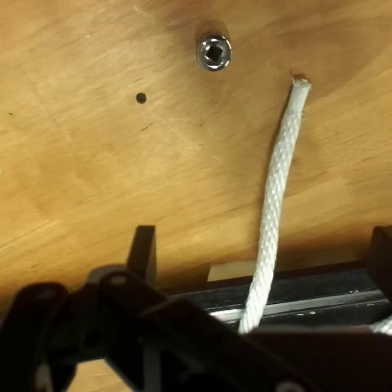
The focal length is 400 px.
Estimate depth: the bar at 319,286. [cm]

36.9 centimetres.

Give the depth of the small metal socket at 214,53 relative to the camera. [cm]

31.5 centimetres.

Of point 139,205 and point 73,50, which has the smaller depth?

Point 73,50.

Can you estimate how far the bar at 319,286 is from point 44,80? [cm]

30.8 centimetres.

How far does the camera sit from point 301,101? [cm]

34.6 centimetres.

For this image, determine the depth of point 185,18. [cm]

32.6 centimetres.

